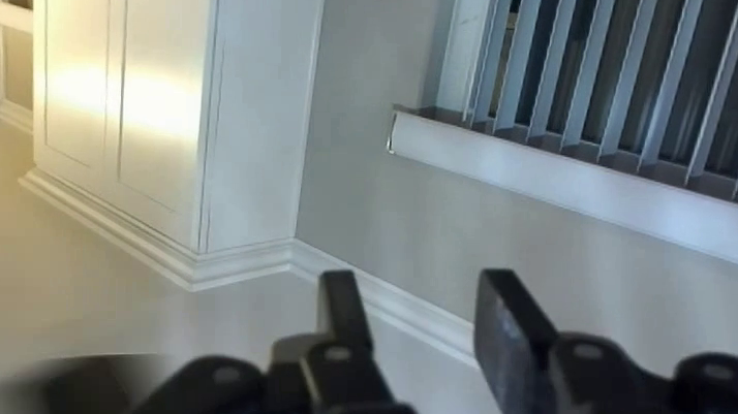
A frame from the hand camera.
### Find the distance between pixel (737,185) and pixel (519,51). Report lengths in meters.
0.5 meters

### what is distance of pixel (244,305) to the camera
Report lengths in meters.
1.7 meters

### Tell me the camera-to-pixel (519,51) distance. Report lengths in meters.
1.6 meters

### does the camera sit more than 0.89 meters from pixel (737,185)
Yes

